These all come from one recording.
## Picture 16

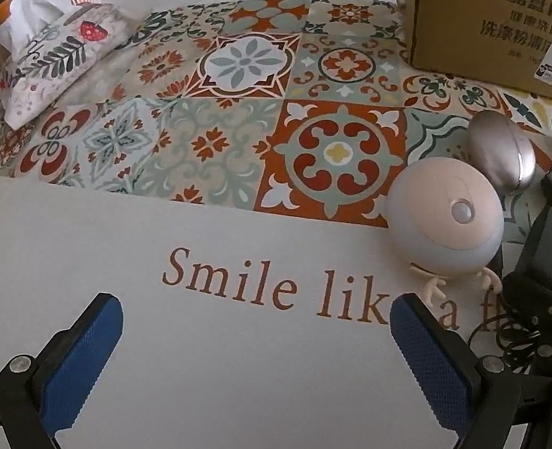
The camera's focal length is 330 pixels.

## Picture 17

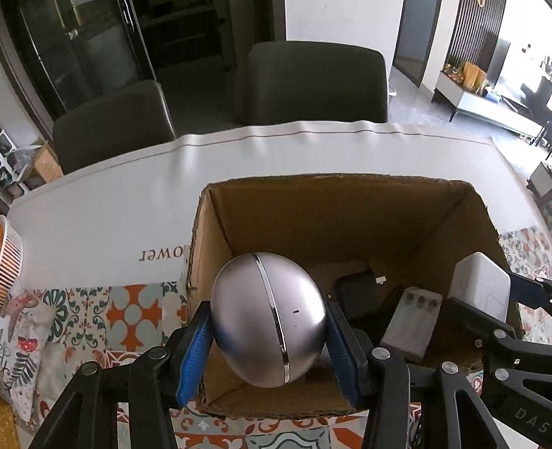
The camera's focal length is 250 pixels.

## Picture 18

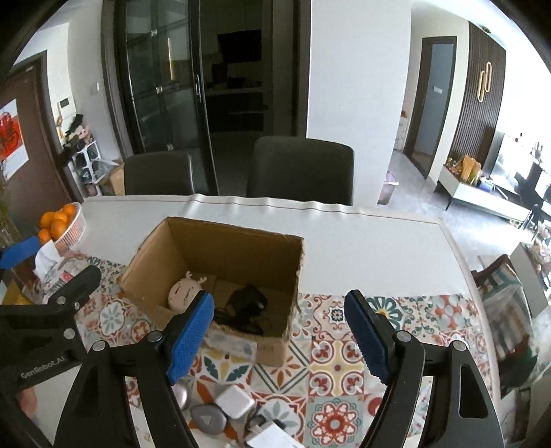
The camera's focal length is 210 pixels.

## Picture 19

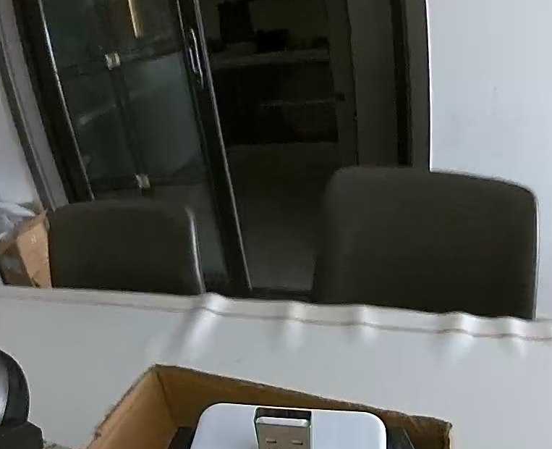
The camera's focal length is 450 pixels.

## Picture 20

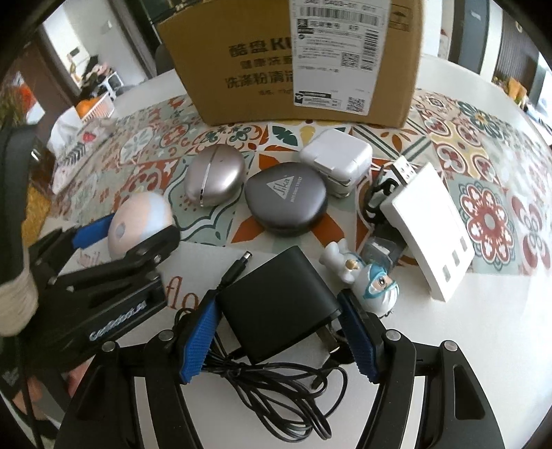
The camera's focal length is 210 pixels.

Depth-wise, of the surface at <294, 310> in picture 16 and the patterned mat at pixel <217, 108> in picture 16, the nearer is the surface at <294, 310> in picture 16.
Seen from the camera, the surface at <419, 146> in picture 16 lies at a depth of 8.2 inches.
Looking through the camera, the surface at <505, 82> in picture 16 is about 8.6 inches away.
